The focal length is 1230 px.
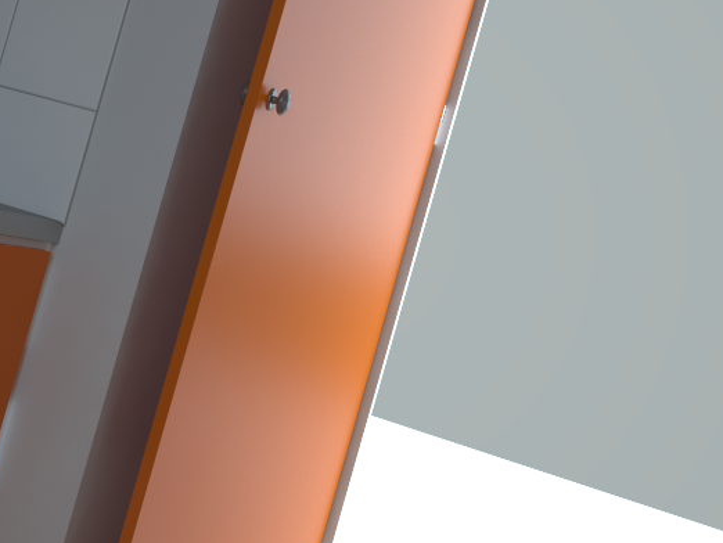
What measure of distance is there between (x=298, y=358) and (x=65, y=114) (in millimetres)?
628

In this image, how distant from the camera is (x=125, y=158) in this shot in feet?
6.01

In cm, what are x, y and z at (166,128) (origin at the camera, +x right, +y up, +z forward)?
(-29, 21, 182)

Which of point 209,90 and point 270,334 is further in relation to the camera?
point 270,334

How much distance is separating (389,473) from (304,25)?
10.7 meters

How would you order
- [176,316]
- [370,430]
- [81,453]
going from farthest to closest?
[370,430] → [176,316] → [81,453]

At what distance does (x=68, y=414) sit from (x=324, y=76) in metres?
0.67

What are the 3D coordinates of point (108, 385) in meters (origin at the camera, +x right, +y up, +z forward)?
(-0.38, -0.17, 1.82)

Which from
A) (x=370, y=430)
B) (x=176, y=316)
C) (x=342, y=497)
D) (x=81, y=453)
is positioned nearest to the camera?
(x=81, y=453)

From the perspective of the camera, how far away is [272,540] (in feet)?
7.65

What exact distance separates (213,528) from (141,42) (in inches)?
31.9

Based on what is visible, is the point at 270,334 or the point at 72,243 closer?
the point at 72,243

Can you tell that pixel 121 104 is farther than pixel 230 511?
No

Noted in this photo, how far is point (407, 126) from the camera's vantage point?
2.42 metres

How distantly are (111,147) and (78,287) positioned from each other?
0.72ft

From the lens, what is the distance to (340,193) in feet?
7.13

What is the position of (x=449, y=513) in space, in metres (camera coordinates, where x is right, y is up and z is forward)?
(0.77, -2.14, 11.10)

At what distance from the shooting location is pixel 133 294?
1.82m

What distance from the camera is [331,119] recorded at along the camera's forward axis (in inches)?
80.6

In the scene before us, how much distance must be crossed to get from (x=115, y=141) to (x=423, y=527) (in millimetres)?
8686

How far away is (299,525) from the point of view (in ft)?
8.06

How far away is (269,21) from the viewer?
5.82 ft

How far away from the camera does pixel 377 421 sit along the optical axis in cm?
1570
